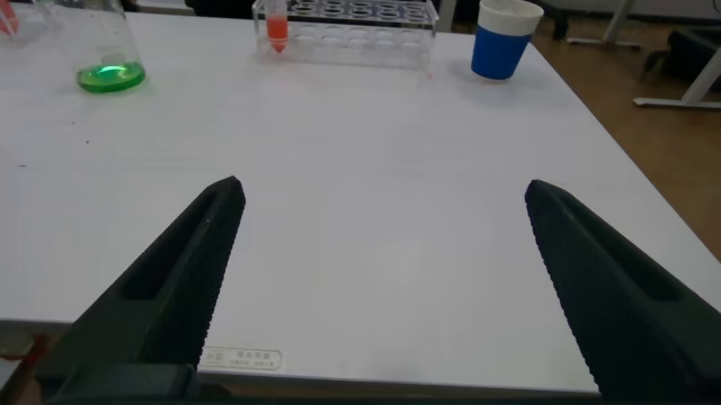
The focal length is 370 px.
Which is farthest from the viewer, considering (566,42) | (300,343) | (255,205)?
(566,42)

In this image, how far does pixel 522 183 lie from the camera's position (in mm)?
350

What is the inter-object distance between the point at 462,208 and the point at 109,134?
14.05 inches

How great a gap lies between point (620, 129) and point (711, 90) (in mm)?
958

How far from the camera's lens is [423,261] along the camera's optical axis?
0.28 metres

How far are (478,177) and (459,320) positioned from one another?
0.522ft

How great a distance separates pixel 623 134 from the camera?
1796 millimetres

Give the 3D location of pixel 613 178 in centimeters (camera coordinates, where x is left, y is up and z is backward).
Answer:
(-25.6, 2.8, -36.3)

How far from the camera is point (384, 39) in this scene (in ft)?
1.82

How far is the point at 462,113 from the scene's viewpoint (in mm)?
439

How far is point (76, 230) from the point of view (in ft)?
0.92

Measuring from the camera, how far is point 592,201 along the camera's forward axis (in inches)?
13.21

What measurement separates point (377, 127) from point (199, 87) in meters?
0.23

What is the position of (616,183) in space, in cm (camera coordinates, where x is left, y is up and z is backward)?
(-25.5, 2.2, -35.7)

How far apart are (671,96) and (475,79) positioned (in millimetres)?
2394

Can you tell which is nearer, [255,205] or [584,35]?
[255,205]

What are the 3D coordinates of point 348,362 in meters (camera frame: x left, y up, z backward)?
(0.005, -0.095, -0.220)

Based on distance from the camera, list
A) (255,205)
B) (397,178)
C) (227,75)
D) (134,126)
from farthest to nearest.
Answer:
(227,75) > (134,126) > (397,178) > (255,205)

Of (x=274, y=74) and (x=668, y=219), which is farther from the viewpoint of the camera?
(x=274, y=74)

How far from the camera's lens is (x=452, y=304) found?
0.25 meters

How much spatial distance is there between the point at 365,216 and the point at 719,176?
204.8cm

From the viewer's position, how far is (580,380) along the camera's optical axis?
0.22m

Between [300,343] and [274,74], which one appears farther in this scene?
[274,74]
